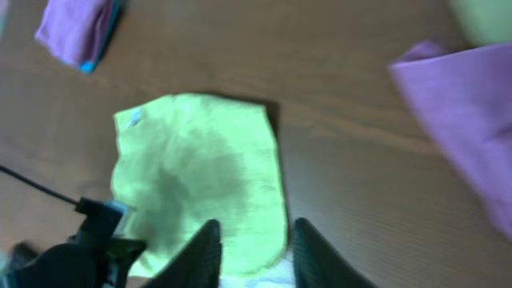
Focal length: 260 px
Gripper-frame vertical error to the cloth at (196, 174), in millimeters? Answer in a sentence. You'd move 146 mm down.
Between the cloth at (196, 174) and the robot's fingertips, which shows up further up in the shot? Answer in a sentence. In the shot, the cloth at (196, 174) appears further up.
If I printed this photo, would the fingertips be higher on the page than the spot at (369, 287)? Yes.
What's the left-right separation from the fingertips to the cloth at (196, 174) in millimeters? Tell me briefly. About 93 mm to the left, I think.
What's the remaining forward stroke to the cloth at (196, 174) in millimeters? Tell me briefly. Looks like 282 mm.
